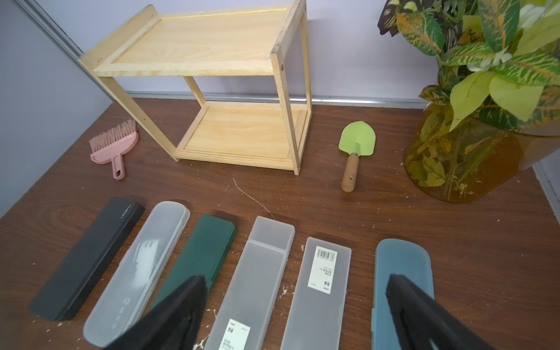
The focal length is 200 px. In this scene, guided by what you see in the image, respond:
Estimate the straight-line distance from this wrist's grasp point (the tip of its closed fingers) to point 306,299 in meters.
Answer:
0.220

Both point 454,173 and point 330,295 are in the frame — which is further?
point 454,173

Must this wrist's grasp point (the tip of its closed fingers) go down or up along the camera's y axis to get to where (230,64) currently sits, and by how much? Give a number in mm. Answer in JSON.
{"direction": "up", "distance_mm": 182}

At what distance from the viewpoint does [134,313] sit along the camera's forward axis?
1.026 feet

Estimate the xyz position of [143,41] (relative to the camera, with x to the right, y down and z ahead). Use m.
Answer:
(-0.235, -0.202, 0.317)

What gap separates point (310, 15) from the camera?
39.8cm

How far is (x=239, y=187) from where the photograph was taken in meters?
0.425

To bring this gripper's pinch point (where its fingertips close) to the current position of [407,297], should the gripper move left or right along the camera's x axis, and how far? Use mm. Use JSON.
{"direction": "right", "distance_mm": 47}

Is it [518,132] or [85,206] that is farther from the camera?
[85,206]

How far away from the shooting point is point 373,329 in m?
0.258

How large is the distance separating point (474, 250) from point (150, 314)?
412mm

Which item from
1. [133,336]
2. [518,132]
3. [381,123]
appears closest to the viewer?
[133,336]

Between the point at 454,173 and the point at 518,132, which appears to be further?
the point at 454,173

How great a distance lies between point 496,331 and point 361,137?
34.2cm

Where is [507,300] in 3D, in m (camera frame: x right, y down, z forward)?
(0.296, 0.157, 0.264)

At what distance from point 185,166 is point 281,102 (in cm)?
33.3

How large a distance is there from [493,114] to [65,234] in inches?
30.59

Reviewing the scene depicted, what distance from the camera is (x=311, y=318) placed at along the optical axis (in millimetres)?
270

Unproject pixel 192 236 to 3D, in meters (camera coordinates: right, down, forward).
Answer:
(-0.176, 0.104, 0.359)

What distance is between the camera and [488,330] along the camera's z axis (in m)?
0.251

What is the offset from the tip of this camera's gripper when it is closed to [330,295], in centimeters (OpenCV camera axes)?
(5.8, 10.8, 18.3)

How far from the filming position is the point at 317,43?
0.433 metres

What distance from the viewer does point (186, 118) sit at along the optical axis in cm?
59.1

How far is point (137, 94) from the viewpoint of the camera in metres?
0.671

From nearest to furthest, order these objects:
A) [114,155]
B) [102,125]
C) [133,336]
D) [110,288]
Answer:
[133,336]
[110,288]
[114,155]
[102,125]

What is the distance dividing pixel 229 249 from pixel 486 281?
396 mm

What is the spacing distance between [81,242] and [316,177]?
0.478 metres
